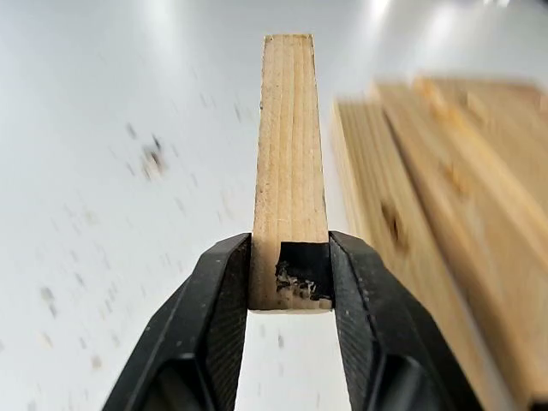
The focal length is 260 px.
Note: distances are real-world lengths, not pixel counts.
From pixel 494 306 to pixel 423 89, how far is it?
0.184 m

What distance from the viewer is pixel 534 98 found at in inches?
9.44

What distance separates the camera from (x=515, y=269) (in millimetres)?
125

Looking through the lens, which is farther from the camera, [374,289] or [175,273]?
[175,273]

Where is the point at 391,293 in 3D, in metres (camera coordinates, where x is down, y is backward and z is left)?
(0.017, -0.063, -0.026)

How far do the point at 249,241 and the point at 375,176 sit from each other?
98 mm

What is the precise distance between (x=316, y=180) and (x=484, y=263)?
0.094 metres

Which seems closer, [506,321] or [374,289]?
[374,289]

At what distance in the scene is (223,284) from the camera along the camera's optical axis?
0.066m

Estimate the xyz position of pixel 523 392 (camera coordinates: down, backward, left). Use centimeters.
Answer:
(6.6, -9.8, -9.3)

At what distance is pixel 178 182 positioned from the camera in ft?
0.514

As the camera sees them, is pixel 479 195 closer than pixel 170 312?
No

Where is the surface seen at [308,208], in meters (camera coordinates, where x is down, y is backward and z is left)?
(-0.006, -0.101, -0.010)

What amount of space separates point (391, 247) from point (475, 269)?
0.040 metres

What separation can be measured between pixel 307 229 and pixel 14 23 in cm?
36.1

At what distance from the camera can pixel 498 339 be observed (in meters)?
0.108

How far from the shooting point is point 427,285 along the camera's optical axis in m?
0.118

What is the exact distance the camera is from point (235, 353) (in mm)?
71

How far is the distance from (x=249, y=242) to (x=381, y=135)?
0.441 ft

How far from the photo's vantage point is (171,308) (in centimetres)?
6.2

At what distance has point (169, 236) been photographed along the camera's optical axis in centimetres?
13.5

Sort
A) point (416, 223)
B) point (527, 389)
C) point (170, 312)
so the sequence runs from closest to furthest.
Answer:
point (170, 312) → point (527, 389) → point (416, 223)

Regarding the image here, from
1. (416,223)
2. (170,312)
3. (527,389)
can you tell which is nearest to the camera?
(170,312)
